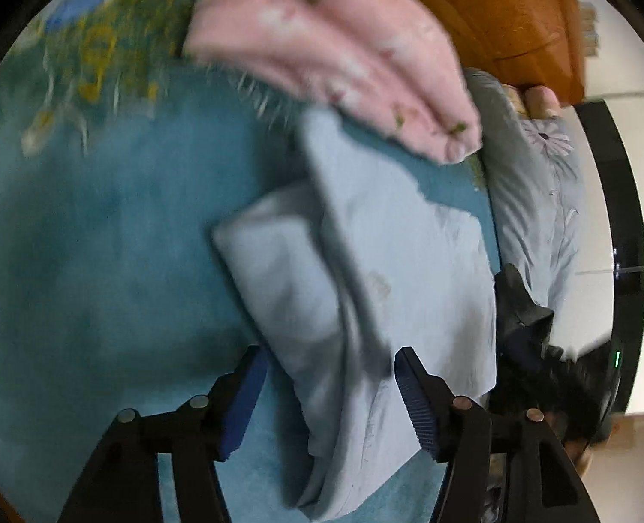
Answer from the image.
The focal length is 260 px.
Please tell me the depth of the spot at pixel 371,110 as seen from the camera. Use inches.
around 7.2 in
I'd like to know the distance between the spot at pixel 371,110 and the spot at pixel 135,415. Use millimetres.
around 231 mm
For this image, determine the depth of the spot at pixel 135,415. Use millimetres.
around 59 mm
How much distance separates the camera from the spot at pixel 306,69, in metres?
around 0.138 m
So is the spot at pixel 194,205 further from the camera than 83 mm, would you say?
yes
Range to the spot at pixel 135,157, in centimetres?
around 9.4 cm
